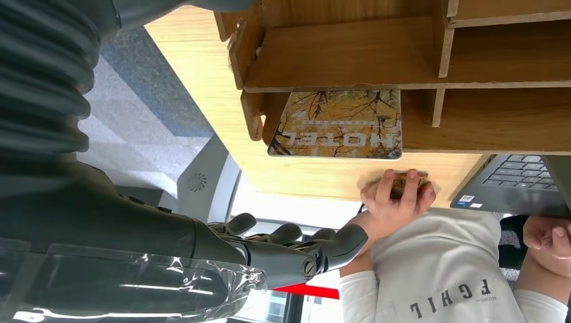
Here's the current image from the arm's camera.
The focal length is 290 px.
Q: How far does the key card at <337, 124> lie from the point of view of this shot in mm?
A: 132 millimetres
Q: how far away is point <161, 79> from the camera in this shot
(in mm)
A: 1657 millimetres
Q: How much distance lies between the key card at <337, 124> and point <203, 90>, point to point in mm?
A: 279 millimetres
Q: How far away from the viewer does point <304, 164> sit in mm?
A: 499 millimetres
